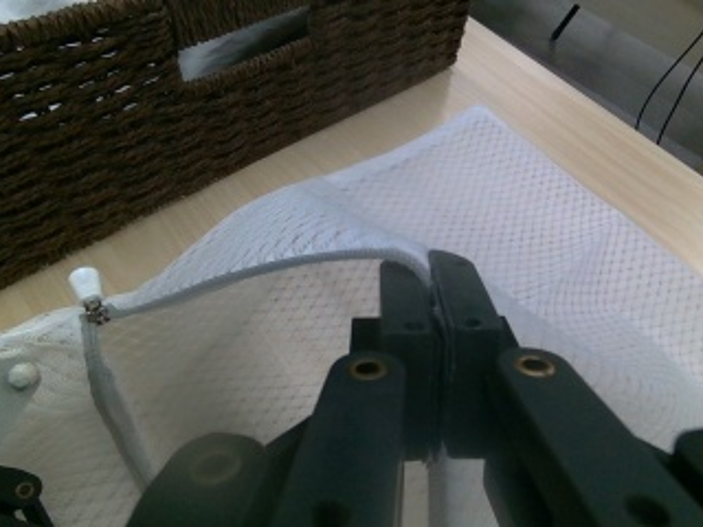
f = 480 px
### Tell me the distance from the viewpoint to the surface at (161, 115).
Approx. 9.7 inches.

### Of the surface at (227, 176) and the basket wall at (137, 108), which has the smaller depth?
The basket wall at (137, 108).

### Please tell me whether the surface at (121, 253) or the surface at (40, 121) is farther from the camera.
The surface at (121, 253).

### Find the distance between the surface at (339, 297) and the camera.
Approx. 10.1 inches.

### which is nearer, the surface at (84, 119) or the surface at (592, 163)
The surface at (84, 119).

